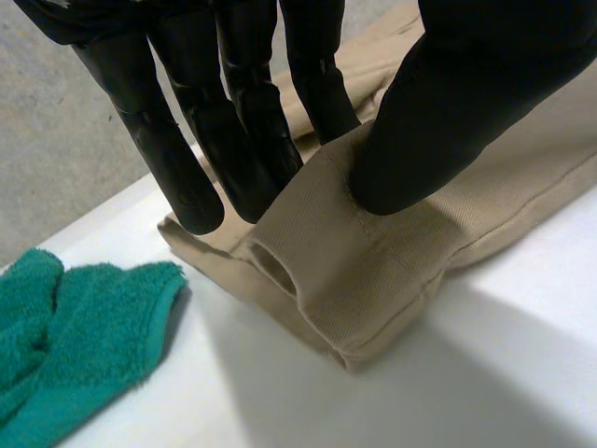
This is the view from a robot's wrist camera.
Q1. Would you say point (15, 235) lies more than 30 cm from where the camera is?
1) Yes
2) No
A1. 1

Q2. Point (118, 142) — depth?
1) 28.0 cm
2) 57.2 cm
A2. 2

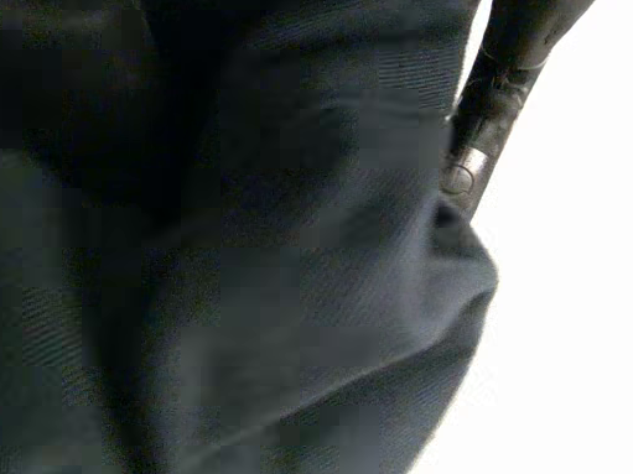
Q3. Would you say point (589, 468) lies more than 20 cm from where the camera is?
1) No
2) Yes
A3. 2

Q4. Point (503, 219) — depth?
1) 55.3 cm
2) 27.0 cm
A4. 1

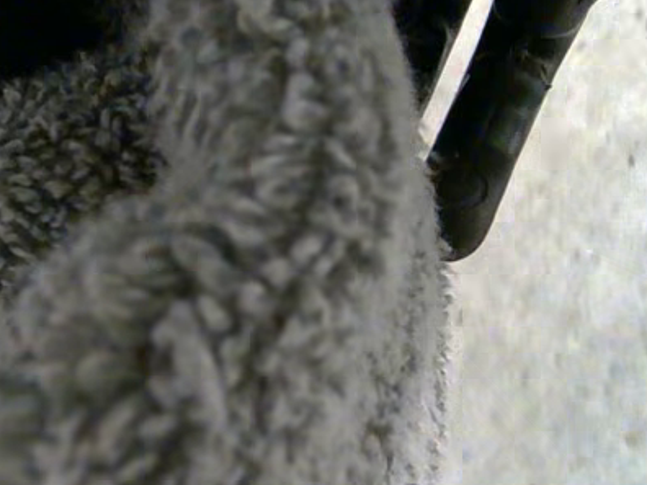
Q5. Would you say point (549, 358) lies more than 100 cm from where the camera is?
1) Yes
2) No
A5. 2

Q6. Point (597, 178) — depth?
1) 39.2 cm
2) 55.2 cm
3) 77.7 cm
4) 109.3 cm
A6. 2

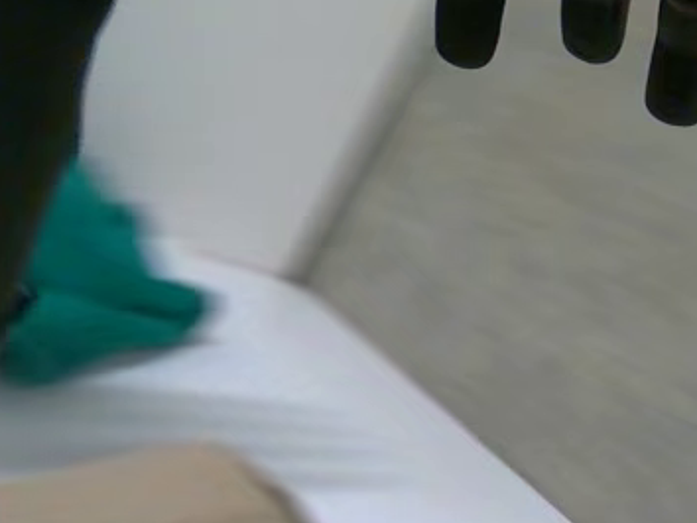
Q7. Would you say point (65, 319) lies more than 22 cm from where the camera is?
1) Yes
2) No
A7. 1

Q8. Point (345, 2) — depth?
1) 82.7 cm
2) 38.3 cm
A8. 1

